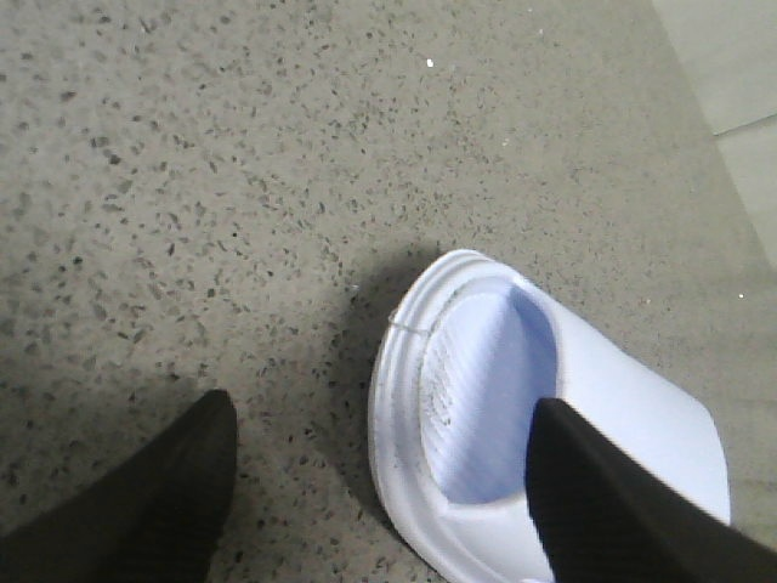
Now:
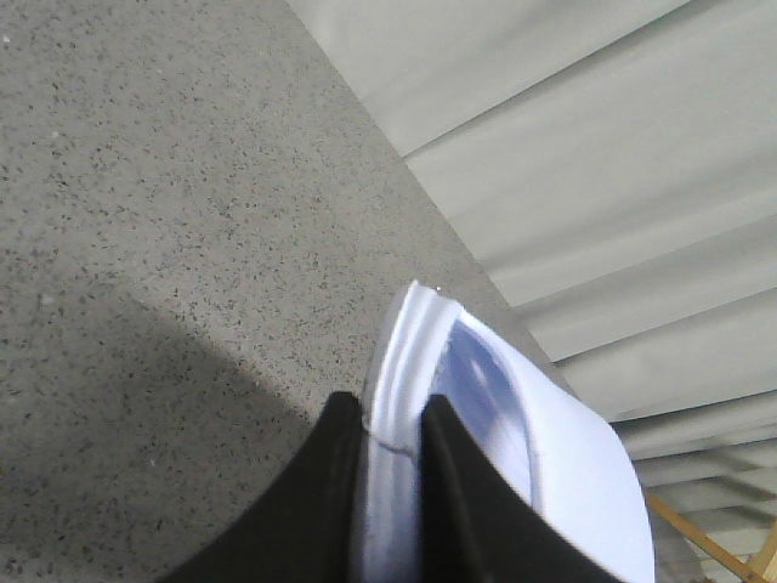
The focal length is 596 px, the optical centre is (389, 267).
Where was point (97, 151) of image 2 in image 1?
[485, 90]
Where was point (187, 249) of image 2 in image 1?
[546, 211]
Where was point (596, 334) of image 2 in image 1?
out of view
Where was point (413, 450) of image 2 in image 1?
moved
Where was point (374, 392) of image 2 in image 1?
moved
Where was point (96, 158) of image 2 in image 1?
[484, 98]
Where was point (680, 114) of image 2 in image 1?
out of view
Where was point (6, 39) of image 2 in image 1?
out of view
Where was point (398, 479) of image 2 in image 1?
moved
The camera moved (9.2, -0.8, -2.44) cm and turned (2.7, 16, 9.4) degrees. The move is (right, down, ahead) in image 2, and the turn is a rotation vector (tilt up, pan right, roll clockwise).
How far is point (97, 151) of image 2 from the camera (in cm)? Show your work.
In image 1: (485, 90)
Lens distortion: small
With the camera's turn undone = (485, 90) rotated by (-2.7, -16, -9.4) degrees = (290, 121)
Parallax in x = 290 - 97 = 193 px
Pixels from centre = 290 - 389 = -99 px
Depth = (focal length * move right - pixels from centre * move ahead) / parallax = (596 * 9.2 - (-99) * (-2.44)) / 193 = (5483.2 - 241.56) / 193 = 5241.64 / 193 = 27.2 cm
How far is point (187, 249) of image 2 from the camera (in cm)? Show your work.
In image 1: (546, 211)
Lens distortion: small
With the camera's turn undone = (546, 211) rotated by (-2.7, -16, -9.4) degrees = (368, 230)
Parallax in x = 368 - 187 = 181 px
Pixels from centre = 368 - 389 = -21 px
Depth = (focal length * move right - pixels from centre * move ahead) / parallax = (596 * 9.2 - (-21) * (-2.44)) / 181 = (5483.2 - 51.24) / 181 = 5431.96 / 181 = 30.0 cm
